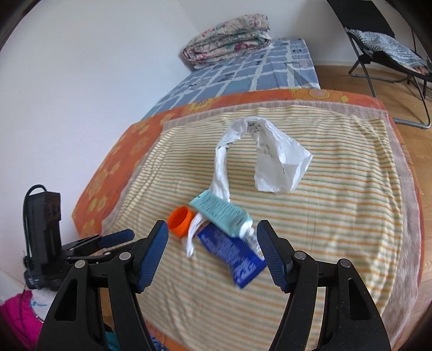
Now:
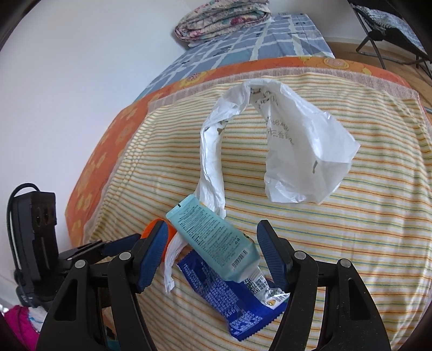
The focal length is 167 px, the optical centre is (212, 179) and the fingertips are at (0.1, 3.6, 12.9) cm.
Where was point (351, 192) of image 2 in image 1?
[312, 187]
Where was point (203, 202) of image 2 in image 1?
[215, 194]
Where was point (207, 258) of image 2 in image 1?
[219, 224]
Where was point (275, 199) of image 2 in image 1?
[260, 189]
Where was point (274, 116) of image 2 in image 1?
[261, 141]
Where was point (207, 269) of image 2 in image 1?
[218, 235]
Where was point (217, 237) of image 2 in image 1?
[225, 211]
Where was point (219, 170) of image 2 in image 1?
[225, 175]
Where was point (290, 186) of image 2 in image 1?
[269, 181]
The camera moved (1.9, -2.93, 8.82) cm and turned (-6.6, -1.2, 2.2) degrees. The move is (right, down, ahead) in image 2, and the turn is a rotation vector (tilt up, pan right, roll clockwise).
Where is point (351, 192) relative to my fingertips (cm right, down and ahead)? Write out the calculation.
In image 1: (312, 187)
Lens distortion: too large to triangulate
Estimated depth: about 11.2 cm
Right of the camera: about 12.6 cm
Down from the camera: about 1.2 cm
From the fingertips = (right, down, depth) - fingertips = (12.6, 1.2, 11.2) - (0.1, 3.6, 12.9) = (12.5, -2.4, -1.7) cm
Would the fingertips close on that exact spot? no
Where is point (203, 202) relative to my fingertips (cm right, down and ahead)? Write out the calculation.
In image 1: (215, 194)
Lens distortion: small
Without the rotation = (215, 194) rotated by (6.6, 1.2, -2.2) degrees = (219, 175)
Shift in y = 175 - 202 = -27 px
Pixels from centre = 175 - 179 = -4 px
Depth = (focal length * move down - pixels from centre * move ahead) / shift = (167 * (-2.93) - (-4) * 8.82) / (-27) = (-489.31 - (-35.28)) / (-27) = -454.03 / (-27) = 16.8 cm
Right of the camera = (x - centre x) * depth / focal length = (203 - 212) * 16.8 / 167 = -0.9 cm
Down from the camera = (y - centre y) * depth / focal length = (202 - 179) * 16.8 / 167 = 2.3 cm
From the fingertips = (right, down, depth) - fingertips = (-0.9, 2.3, 16.8) - (0.1, 3.6, 12.9) = (-1.0, -1.3, 3.9) cm
Would the fingertips close on that exact spot? no
